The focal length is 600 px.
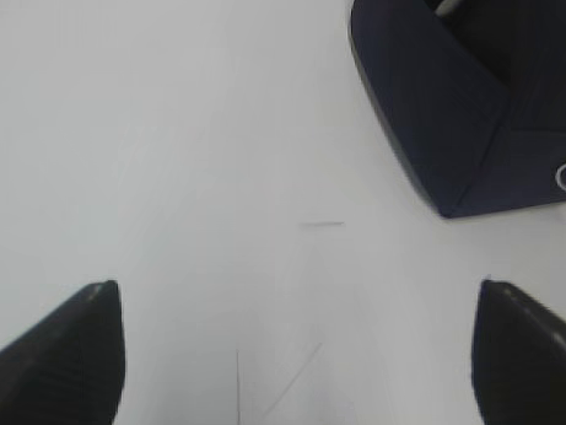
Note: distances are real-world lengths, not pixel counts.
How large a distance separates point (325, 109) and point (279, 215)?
0.11m

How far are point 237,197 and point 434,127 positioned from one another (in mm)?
146

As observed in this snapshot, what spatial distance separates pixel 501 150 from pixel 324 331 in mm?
149

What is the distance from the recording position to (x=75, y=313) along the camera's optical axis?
0.10 metres

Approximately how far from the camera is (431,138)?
397 mm

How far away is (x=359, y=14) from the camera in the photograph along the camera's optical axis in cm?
50.4

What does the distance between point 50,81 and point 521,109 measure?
0.39 meters

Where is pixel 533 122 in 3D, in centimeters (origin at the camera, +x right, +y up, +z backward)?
(13.5, 4.9, -32.7)

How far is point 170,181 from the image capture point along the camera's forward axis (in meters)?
0.45

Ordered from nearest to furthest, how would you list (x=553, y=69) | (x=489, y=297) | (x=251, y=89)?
(x=489, y=297) → (x=553, y=69) → (x=251, y=89)

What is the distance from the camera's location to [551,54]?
0.972ft

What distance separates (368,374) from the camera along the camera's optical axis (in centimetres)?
36.0

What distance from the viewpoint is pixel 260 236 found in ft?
1.37

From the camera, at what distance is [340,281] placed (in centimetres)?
39.5

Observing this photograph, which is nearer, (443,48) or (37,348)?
(37,348)

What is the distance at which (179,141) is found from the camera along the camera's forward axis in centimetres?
47.2

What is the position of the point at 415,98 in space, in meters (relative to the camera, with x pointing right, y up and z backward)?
(0.090, 0.077, -0.407)

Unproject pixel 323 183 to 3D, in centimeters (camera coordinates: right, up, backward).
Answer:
(3.0, 2.1, -44.0)

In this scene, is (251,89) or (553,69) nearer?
(553,69)

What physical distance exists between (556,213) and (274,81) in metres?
0.24

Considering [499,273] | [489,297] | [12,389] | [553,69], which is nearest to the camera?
[12,389]

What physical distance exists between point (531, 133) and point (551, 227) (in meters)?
0.10

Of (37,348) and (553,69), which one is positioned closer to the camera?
(37,348)
